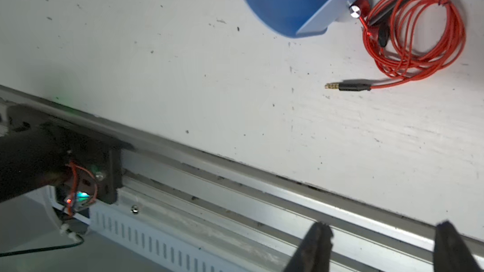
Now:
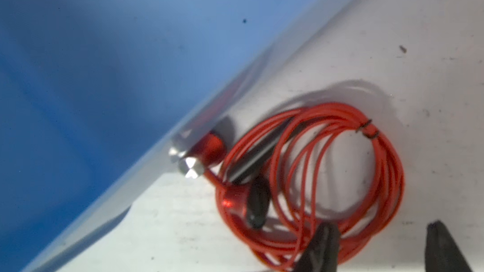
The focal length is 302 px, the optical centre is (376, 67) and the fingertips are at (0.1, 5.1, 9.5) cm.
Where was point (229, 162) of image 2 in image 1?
[370, 16]
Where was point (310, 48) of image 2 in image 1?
out of view
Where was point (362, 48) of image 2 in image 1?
out of view
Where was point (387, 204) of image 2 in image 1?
[452, 50]
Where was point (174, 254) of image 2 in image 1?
[340, 64]
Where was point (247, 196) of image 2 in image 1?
[379, 30]
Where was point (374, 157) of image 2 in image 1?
[447, 22]
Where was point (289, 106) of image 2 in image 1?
out of view
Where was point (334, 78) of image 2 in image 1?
out of view
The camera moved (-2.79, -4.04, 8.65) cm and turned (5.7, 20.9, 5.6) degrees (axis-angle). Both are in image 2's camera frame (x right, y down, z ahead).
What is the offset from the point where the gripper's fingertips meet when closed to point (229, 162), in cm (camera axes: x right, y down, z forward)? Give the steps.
In image 1: (370, 16)
Lens distortion: small, but non-square pixels can throw off triangulation
Depth ≈ 10.9 cm
Right of the camera ≈ -5.3 cm
Down from the camera ≈ 3.2 cm
Offset = (right, down, depth) - fingertips = (-5.3, 3.2, 10.9) - (0.1, 5.1, 9.5) = (-5.4, -1.9, 1.4) cm
Is that point where the fingertips would close? no
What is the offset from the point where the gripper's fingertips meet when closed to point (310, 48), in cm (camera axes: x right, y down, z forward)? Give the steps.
In image 1: out of view, so can't triangulate
Depth ≈ 11.1 cm
Right of the camera = (x - centre x) * depth / focal length = (310 - 376) * 11.1 / 302 = -2.4 cm
Down from the camera = (y - centre y) * depth / focal length = (48 - 67) * 11.1 / 302 = -0.7 cm
Offset = (right, down, depth) - fingertips = (-2.4, -0.7, 11.1) - (0.1, 5.1, 9.5) = (-2.5, -5.8, 1.6) cm
Is that point where the fingertips would close? no
